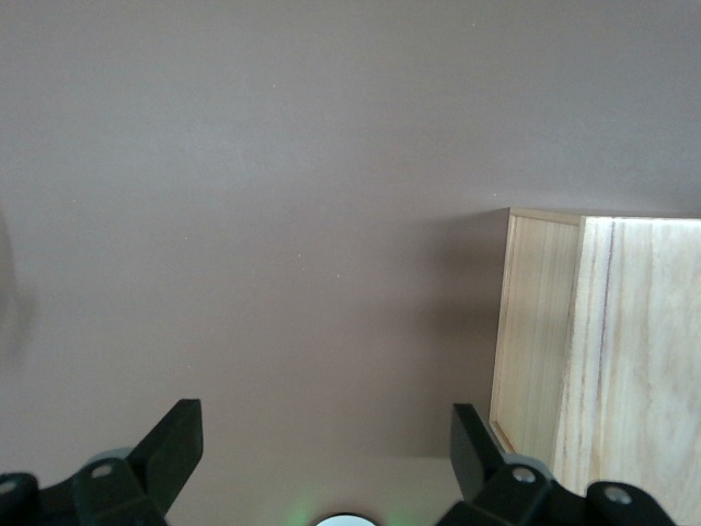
1. Find out if the box at (592, 351) is farther than 100 cm from the camera
Yes or no?
no
2. How far from the camera would you say the point at (36, 431) is? Answer in a sentence.
The point at (36, 431) sits 68.7 cm from the camera.
3. Find the distance between the point at (601, 380) and the camera. Answer in a sentence.
From the viewpoint of this photo, the point at (601, 380) is 44.6 cm away.
4. depth from camera for the point at (610, 250)
Answer in a sentence.
By my estimate, the point at (610, 250) is 42.2 cm from the camera.
5. How far is the point at (241, 429) from where the picture was taken? Answer in a sentence.
In camera coordinates, the point at (241, 429) has a depth of 68.5 cm.
6. Give me the range from the camera to the point at (370, 273). Answer in a sentence.
Measured from the camera, the point at (370, 273) is 64.2 cm away.
7. Please compare the point at (170, 459) and the point at (507, 277) and say which is nearer to the camera. Answer in a sentence.
Between the point at (170, 459) and the point at (507, 277), the one closer to the camera is the point at (170, 459).
